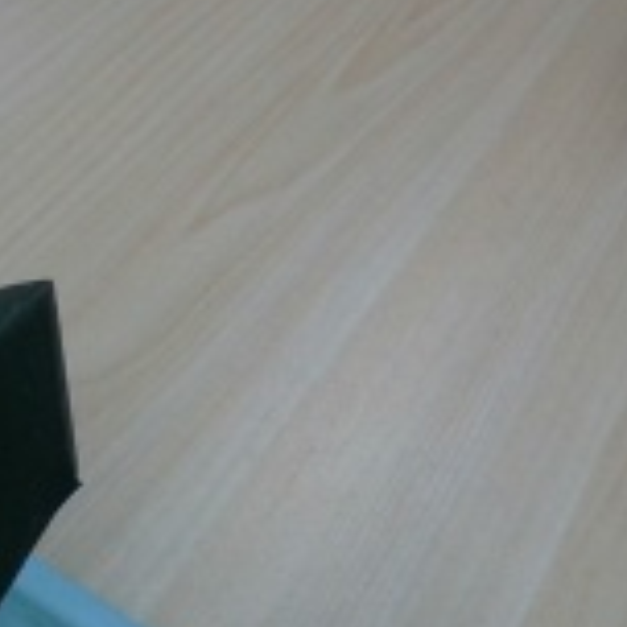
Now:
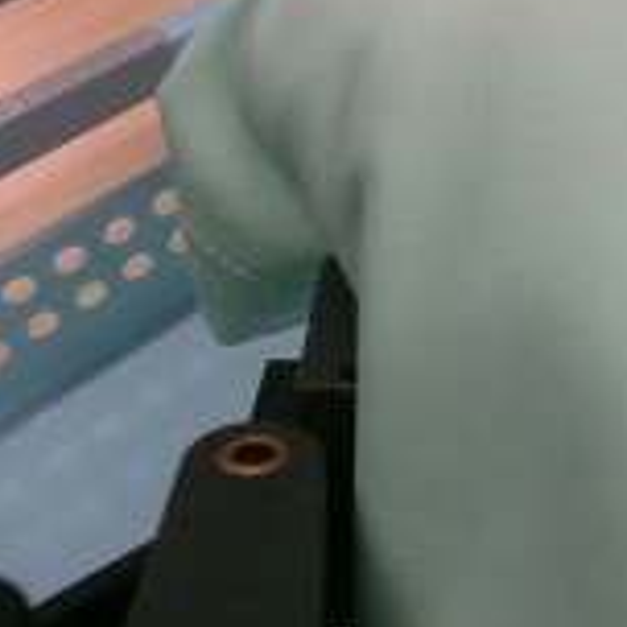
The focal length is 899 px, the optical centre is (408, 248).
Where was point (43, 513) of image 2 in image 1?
out of view
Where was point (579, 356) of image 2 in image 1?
out of view
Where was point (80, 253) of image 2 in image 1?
out of view
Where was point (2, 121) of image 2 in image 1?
out of view
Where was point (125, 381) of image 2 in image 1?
out of view
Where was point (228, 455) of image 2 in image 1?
on the gripper
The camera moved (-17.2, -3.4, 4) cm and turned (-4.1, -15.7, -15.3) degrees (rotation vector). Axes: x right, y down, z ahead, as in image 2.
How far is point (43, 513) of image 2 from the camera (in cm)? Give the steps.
Same point in image 1: out of view, so can't triangulate
Depth ≈ 23.5 cm
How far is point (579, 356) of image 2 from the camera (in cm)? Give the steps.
Same point in image 1: out of view, so can't triangulate
Depth ≈ 6.3 cm
